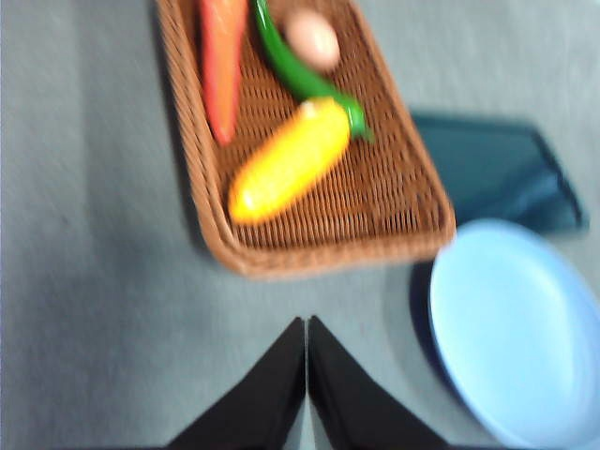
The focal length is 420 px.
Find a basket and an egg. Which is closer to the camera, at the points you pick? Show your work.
Basket: at (309, 258), depth ~ 26.4 cm
Egg: at (313, 38), depth ~ 39.9 cm
Depths: 26.4 < 39.9
Closer to the camera: basket
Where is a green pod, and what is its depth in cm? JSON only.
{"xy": [295, 71], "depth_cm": 38.5}
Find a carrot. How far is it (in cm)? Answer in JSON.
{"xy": [223, 56], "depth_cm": 33.9}
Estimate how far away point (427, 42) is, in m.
0.566
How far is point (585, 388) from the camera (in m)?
0.390
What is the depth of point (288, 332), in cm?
10.8
